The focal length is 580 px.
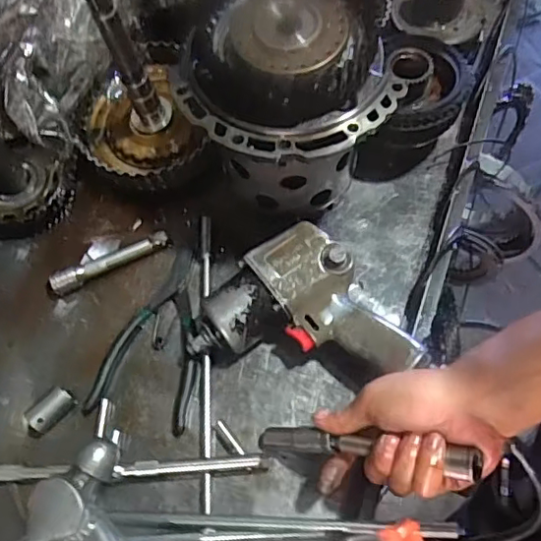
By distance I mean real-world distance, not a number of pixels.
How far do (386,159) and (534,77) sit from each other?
4.165 ft

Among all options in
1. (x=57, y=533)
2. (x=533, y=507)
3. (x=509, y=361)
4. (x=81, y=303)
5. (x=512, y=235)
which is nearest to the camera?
(x=509, y=361)

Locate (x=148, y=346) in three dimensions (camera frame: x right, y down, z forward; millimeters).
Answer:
(-120, 75, 569)

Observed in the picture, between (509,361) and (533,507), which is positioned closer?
(509,361)

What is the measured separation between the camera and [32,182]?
0.632m

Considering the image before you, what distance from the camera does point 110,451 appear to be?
0.479 metres

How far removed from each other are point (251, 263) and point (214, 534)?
23.3cm

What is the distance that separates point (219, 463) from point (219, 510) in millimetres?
41

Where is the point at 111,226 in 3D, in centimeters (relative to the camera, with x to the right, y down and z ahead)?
(-22.5, -6.2, 82.0)

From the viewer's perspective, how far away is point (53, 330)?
1.902 feet

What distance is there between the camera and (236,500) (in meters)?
0.505

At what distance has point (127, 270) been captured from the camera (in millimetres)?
615

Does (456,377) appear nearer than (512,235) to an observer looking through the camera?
Yes

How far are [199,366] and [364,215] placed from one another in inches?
9.18

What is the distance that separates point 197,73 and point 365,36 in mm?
151

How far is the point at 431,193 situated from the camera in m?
0.622

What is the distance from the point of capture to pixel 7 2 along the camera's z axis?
50.3 cm

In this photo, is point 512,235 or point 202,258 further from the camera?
point 512,235

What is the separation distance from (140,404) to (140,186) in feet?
0.746

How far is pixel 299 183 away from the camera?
545 mm

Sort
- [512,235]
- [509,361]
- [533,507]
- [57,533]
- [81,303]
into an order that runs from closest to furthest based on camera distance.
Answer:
[509,361], [57,533], [533,507], [81,303], [512,235]

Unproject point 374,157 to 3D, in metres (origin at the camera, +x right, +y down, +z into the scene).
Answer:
(0.116, -0.126, 0.648)

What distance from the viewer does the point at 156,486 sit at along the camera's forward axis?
50.6 cm
